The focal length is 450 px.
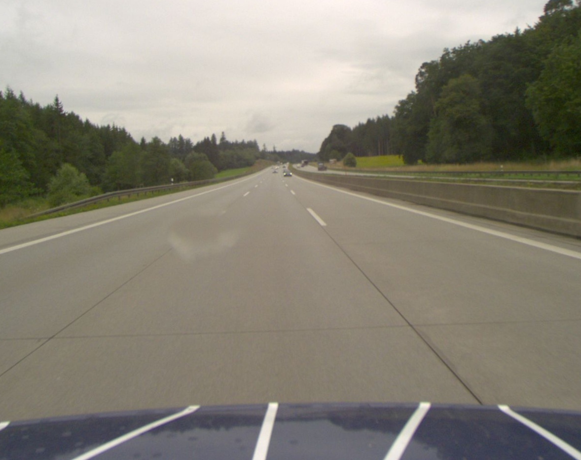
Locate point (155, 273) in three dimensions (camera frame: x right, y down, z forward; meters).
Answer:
(-2.36, 0.72, 7.84)

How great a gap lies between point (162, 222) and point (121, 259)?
22.3ft

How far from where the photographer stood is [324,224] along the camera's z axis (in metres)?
13.9

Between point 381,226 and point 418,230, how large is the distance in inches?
47.5

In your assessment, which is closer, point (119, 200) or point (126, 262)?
point (126, 262)

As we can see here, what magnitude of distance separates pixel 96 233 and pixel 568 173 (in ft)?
132

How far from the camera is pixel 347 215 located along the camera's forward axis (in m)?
16.1

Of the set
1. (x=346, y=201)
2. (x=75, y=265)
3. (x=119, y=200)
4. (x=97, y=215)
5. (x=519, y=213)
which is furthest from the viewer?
(x=119, y=200)

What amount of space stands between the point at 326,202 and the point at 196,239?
11.6 meters

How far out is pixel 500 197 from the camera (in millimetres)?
12991

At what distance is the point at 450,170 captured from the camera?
62.5 metres

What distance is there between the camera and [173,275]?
7.66 m

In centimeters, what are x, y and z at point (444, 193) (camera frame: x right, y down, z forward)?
(577, -145, 1715)

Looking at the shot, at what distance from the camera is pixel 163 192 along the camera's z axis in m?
38.4

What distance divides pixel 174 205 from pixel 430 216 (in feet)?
47.2

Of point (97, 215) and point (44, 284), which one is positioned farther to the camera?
point (97, 215)

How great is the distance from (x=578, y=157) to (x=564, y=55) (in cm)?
1091

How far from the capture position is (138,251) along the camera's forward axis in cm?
1002

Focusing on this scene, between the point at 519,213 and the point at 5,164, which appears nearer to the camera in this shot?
the point at 519,213

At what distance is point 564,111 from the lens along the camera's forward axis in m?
45.8

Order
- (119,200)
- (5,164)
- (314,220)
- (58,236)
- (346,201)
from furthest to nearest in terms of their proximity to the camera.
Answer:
(119,200) → (5,164) → (346,201) → (314,220) → (58,236)

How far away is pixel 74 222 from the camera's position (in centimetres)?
1708

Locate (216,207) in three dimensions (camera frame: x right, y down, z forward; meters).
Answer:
(-3.68, -1.15, 21.68)
